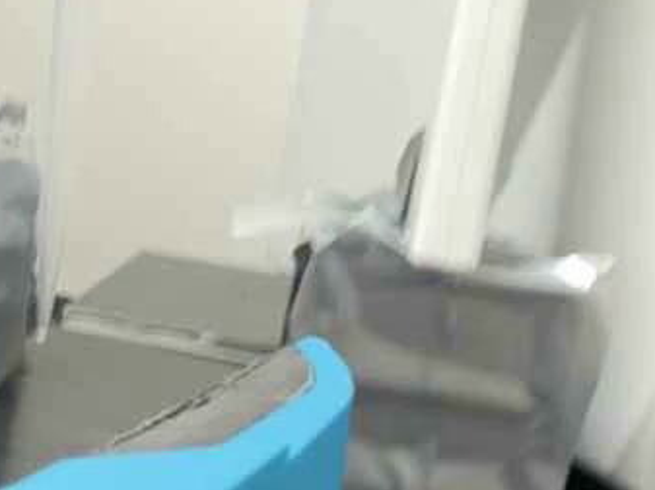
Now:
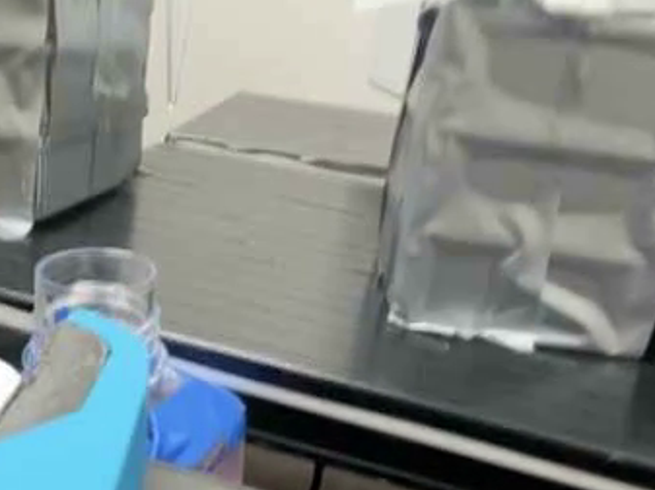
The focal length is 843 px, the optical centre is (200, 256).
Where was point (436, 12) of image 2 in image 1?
[310, 250]
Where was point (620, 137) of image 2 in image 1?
[492, 385]
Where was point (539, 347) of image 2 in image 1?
out of view
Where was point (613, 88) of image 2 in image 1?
[481, 337]
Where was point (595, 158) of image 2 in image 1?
[469, 405]
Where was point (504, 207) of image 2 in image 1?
[382, 452]
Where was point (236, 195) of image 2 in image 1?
[124, 392]
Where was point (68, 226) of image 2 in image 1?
out of view
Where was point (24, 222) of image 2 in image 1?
out of view
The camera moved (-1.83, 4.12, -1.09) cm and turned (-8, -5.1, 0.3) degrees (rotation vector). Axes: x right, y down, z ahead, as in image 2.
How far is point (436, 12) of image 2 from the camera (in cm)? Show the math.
In image 1: (310, 250)
Lens distortion: small
Corrected for the turn = (310, 250) rotated by (8, 5.1, -0.3) degrees = (389, 129)
Parallax in y = 129 - 12 = 117 px
Pixels from centre = 129 - 256 = -127 px
Depth = (focal length * move down - pixels from centre * move ahead) / parallax = (843 * 4.12 - (-127) * (-1.09)) / 117 = (3473.16 - 138.43) / 117 = 3334.73 / 117 = 28.5 cm
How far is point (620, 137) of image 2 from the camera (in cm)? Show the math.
In image 1: (492, 385)
Lens distortion: small
Corrected for the turn = (492, 385) rotated by (8, 5.1, -0.3) degrees = (575, 267)
Parallax in y = 267 - 137 = 130 px
Pixels from centre = 267 - 256 = 11 px
Depth = (focal length * move down - pixels from centre * move ahead) / parallax = (843 * 4.12 - 11 * (-1.09)) / 130 = (3473.16 - (-11.99)) / 130 = 3485.15 / 130 = 26.8 cm
